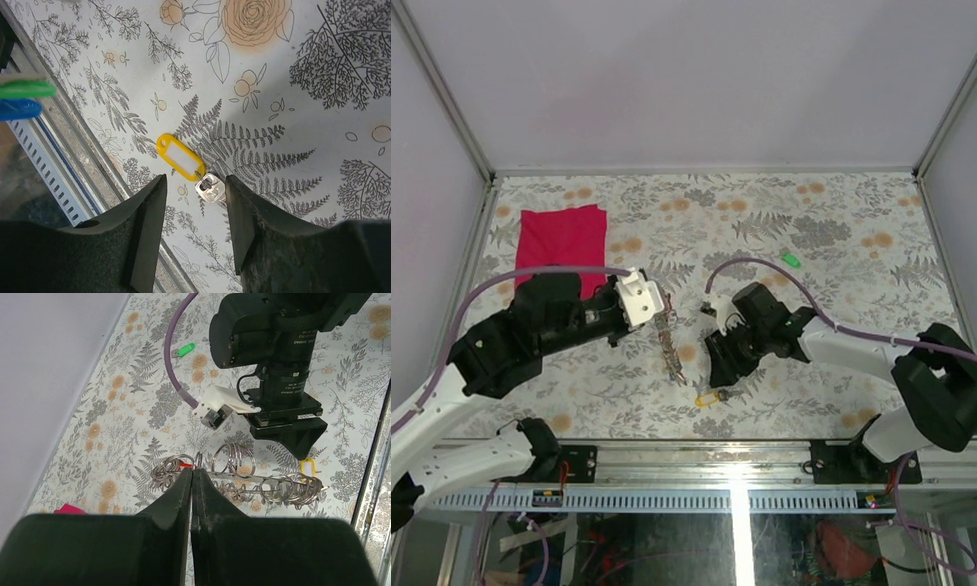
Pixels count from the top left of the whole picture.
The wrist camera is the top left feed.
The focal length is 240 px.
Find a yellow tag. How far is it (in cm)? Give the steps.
Pixel: (180, 157)
Endpoints: (157, 138), (203, 176)
Apparent size = √((203 - 157)² + (176 - 138)²) = 60 px
True size ≈ 4.9 cm
Distance from the camera = focal length × true size / apparent size = 240 × 4.9 / 60 = 19.6 cm
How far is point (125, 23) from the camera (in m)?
0.183
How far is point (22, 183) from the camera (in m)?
0.350
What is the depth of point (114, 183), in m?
0.246
